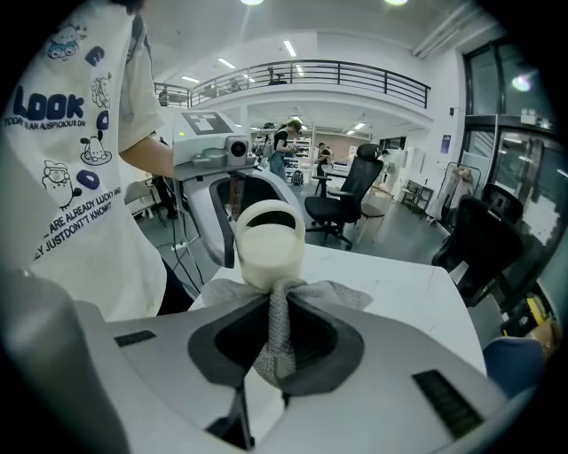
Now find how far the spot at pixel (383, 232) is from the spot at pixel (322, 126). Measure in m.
4.83 m.
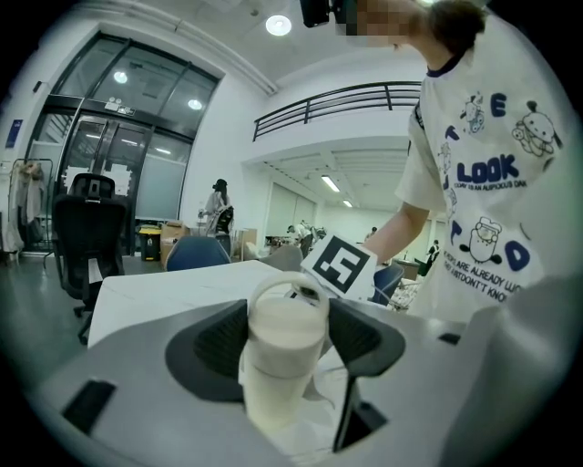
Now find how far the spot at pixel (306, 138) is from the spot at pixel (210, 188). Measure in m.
2.14 m.
